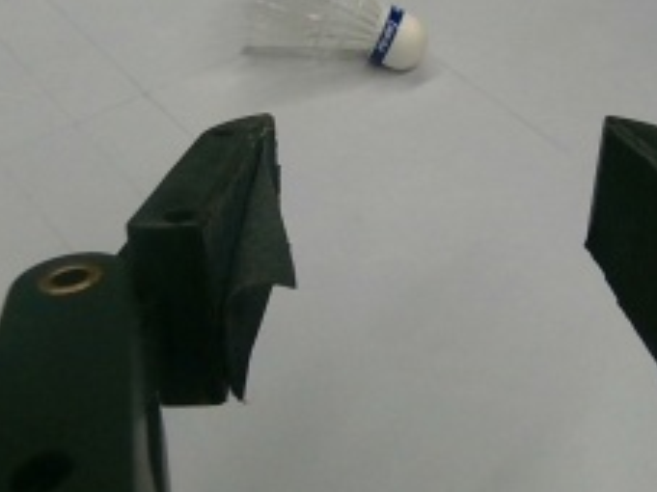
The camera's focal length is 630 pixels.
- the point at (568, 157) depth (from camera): 263 mm.
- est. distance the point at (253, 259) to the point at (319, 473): 104 mm.
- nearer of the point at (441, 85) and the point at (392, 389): The point at (392, 389).
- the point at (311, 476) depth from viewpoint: 179 mm.
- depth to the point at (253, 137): 106 mm.
